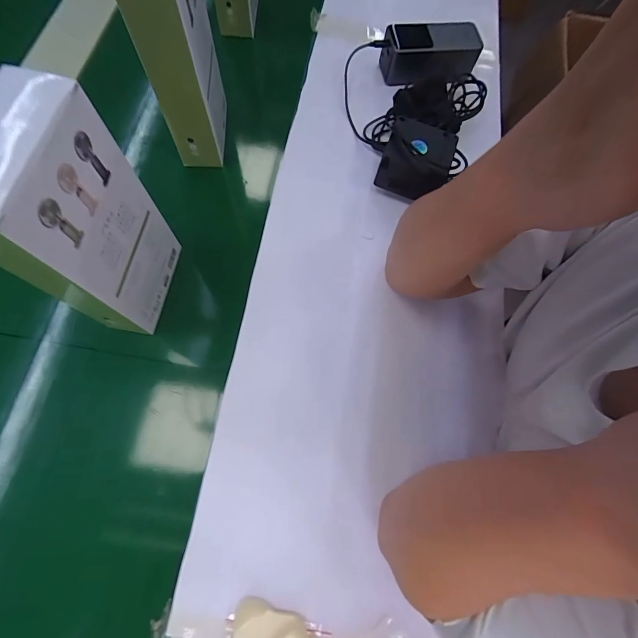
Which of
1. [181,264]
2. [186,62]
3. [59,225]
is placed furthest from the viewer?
[181,264]

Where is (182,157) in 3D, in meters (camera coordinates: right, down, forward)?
(-0.167, -0.199, 0.414)

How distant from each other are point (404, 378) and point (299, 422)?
4.90 inches

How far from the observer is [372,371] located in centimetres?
37.7

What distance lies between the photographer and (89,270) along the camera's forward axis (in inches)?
9.78

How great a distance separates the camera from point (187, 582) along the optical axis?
0.900 feet

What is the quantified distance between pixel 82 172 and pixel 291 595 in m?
0.364

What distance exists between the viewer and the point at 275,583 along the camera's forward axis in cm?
28.6

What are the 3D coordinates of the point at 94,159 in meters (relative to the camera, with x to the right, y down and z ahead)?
(-0.154, -0.110, 0.231)

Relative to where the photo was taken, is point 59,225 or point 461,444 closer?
point 59,225

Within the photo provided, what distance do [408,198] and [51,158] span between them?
0.342 metres

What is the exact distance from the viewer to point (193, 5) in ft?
0.975

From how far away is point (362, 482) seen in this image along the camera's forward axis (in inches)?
12.77

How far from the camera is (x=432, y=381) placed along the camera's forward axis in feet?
1.199

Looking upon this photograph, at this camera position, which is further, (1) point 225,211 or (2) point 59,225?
(1) point 225,211

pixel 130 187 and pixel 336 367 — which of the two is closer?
pixel 130 187

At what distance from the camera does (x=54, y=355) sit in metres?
0.354

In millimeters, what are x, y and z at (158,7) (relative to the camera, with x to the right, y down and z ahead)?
(-128, -249, 269)

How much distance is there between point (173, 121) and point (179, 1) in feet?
0.383

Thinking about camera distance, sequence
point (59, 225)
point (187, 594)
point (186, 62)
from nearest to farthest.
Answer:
point (59, 225), point (187, 594), point (186, 62)

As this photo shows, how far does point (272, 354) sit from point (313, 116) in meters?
0.329

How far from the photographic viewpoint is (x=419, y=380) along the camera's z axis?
0.369 metres

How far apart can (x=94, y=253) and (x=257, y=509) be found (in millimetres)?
252
